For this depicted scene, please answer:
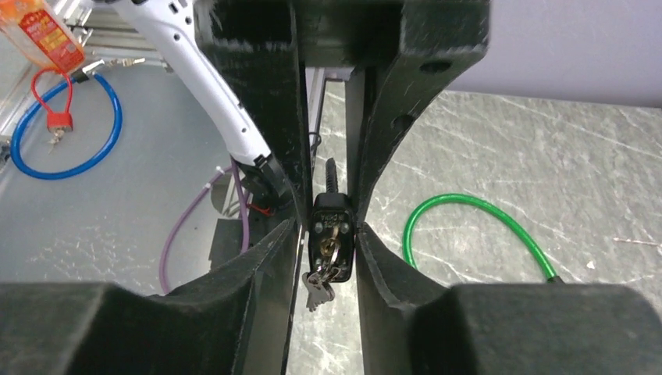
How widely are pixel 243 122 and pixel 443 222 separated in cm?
33.8

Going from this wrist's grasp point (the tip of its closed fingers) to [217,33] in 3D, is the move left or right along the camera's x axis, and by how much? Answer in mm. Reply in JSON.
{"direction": "left", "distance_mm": 20}

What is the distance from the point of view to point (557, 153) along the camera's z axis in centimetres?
59.6

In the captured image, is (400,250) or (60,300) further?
(400,250)

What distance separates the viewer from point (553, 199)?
0.554 metres

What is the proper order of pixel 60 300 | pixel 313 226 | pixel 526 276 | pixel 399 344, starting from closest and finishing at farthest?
1. pixel 60 300
2. pixel 399 344
3. pixel 313 226
4. pixel 526 276

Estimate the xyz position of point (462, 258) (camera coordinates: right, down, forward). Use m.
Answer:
(0.187, 0.109, 0.504)

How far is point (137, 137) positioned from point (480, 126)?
61.3cm

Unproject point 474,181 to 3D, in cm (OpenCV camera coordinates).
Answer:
(23.0, -0.7, 56.6)

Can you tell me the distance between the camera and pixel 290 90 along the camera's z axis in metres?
0.095

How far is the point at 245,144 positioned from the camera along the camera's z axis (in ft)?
1.261

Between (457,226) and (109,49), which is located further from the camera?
(109,49)

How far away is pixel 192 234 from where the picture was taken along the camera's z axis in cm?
50.8

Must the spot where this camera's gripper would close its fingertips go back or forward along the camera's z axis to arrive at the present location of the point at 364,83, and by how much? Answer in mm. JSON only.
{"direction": "back", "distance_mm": 28}

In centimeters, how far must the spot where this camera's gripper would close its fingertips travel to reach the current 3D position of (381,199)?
40.5

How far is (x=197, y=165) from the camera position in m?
0.564

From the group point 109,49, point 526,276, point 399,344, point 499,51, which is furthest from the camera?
point 109,49

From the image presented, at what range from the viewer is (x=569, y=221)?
0.537 m

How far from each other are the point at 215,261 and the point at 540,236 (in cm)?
49.6

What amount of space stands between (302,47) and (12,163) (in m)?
0.692

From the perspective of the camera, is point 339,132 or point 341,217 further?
point 339,132

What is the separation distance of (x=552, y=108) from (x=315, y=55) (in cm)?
67.8

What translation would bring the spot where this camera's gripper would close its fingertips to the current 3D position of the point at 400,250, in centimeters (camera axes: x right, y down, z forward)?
(10.0, 7.8, 36.0)

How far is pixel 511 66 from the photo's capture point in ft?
2.078

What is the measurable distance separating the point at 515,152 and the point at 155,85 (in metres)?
0.677

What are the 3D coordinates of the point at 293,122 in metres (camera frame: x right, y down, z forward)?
(-0.014, -0.021, 0.111)

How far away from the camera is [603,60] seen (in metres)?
0.608
